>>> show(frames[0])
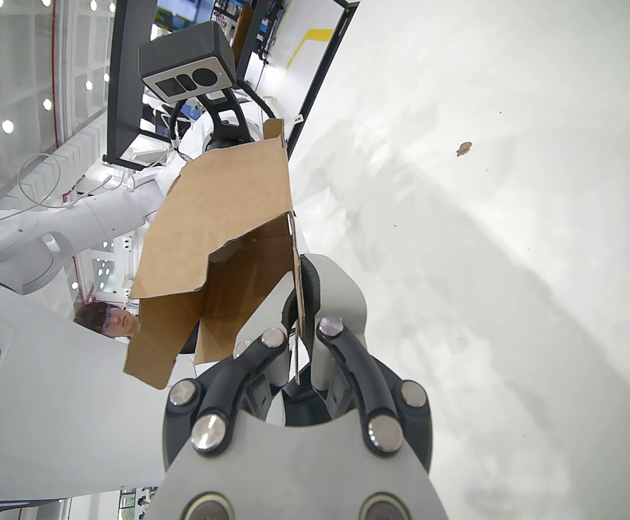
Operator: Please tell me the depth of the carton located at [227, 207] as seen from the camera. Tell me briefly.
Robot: Roughly 126 millimeters from the viewpoint.
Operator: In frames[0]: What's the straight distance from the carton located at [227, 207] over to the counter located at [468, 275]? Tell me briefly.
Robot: Around 190 millimeters.
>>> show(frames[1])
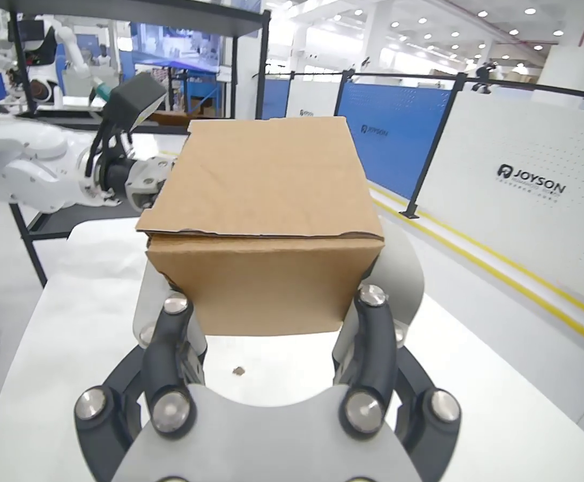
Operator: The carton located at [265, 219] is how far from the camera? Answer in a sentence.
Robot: It's about 88 millimeters away.
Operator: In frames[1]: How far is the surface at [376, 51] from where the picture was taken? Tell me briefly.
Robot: 4244 millimeters or so.
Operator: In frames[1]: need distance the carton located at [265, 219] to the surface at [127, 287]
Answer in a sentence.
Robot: My estimate is 393 millimeters.
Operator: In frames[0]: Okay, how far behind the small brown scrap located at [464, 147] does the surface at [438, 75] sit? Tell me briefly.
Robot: Looks like 34 millimeters.
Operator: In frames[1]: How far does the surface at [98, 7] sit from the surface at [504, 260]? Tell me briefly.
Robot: Close to 2517 millimeters.
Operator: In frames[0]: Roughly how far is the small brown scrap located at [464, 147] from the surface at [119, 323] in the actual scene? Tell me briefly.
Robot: Roughly 1185 millimeters in a straight line.
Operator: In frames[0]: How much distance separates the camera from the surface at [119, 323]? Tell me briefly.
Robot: 917 millimeters or so.
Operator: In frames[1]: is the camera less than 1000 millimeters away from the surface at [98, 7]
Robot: Yes.
